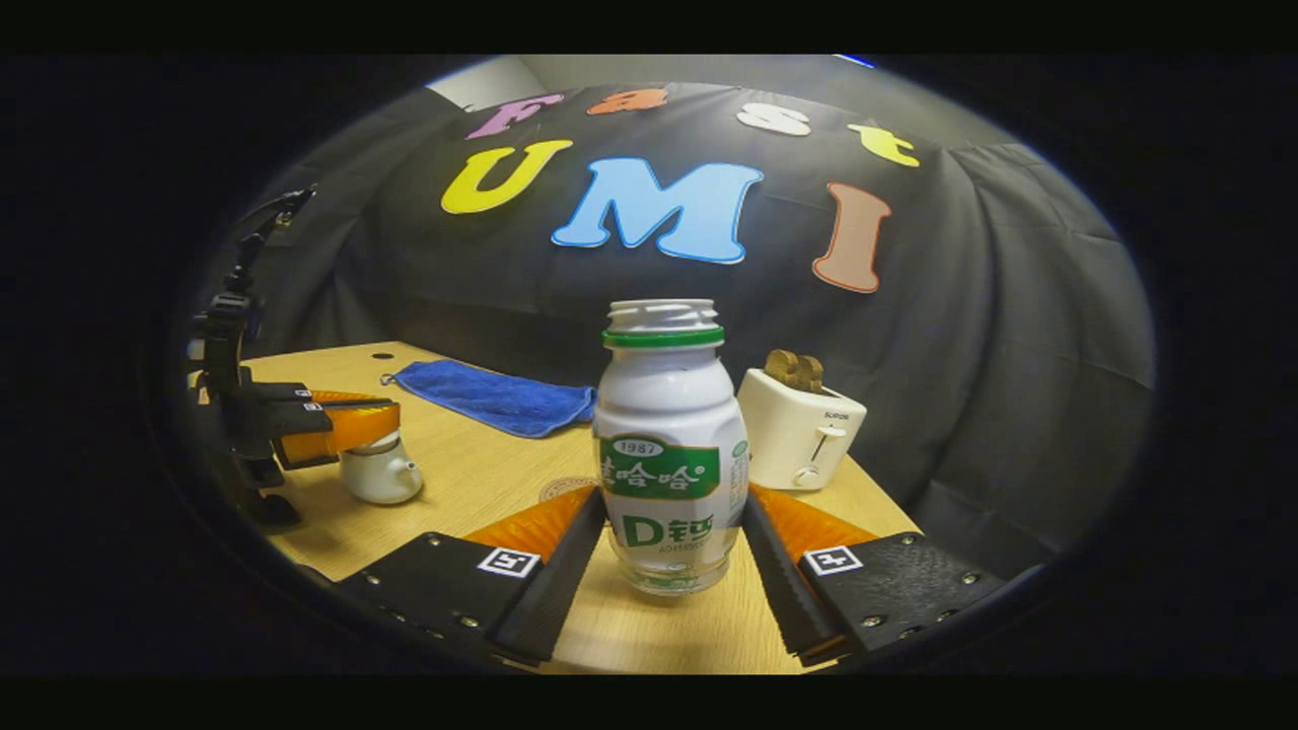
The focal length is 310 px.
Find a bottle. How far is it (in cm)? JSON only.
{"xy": [669, 422], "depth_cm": 9.6}
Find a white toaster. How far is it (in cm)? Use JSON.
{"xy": [804, 424], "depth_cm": 30.6}
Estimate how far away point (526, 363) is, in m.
0.57
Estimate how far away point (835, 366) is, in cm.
47.9
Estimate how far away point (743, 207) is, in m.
0.42
